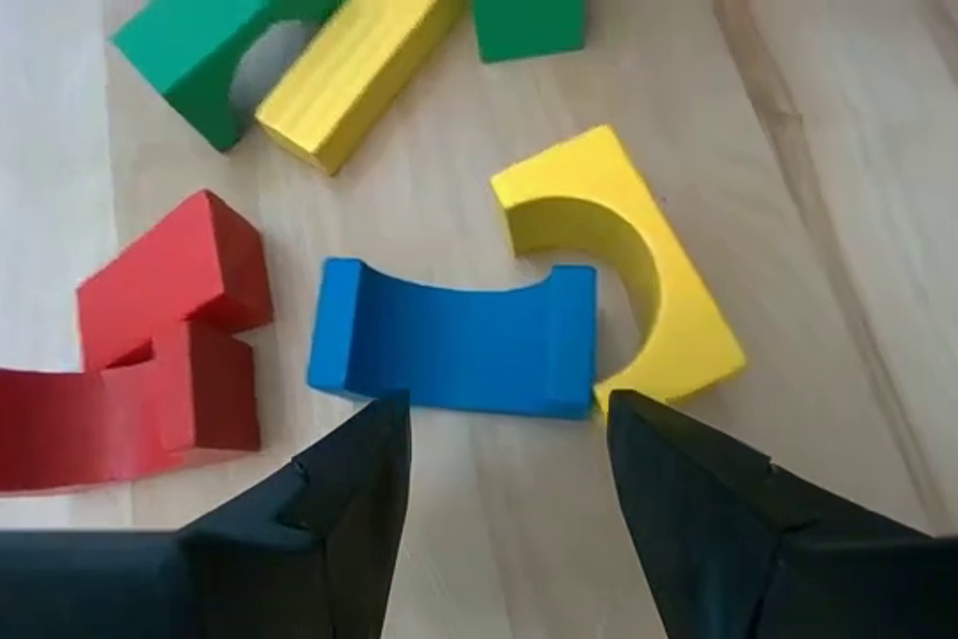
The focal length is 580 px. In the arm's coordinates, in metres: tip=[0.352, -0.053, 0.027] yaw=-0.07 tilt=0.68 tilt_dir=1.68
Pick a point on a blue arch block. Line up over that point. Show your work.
Blue arch block: at (453, 338)
Spot straight below the gripper: (518, 444)
Gap right in the picture ≈ -0.014 m
Gap up in the picture ≈ 0.023 m
Picture right, in the arm's axes = (cos(yaw), sin(yaw)) = (cos(-0.07), sin(-0.07)) = (0.998, -0.070)
Picture up, in the arm's axes = (-sin(yaw), cos(yaw)) = (0.070, 0.998)
Move = gap right · picture right + gap up · picture up = -0.014 · (0.998, -0.070) + 0.023 · (0.070, 0.998) = (-0.012, 0.024) m
Goal = tip + move = (0.352, -0.053) + (-0.012, 0.024) = (0.340, -0.029) m
Length of the move = √((-0.012)² + 0.024²) = 0.027 m
Lined up to begin with (within 0.02 m)? 0.027 ≥ 0.02, so no
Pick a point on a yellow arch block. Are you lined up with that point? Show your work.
Yellow arch block: at (621, 267)
Spot straight below the gripper: (518, 444)
Gap right in the picture ≈ 0.027 m
Gap up in the picture ≈ 0.041 m
Picture right, in the arm's axes = (cos(yaw), sin(yaw)) = (cos(-0.07), sin(-0.07)) = (0.998, -0.070)
Picture up, in the arm's axes = (-sin(yaw), cos(yaw)) = (0.070, 0.998)
Move = gap right · picture right + gap up · picture up = 0.027 · (0.998, -0.070) + 0.041 · (0.070, 0.998) = (0.030, 0.039) m
Goal = tip + move = (0.352, -0.053) + (0.030, 0.039) = (0.382, -0.014) m
Length of the move = √(0.030² + 0.039²) = 0.049 m
Lined up (within 0.02 m)? 0.049 ≥ 0.02, so no
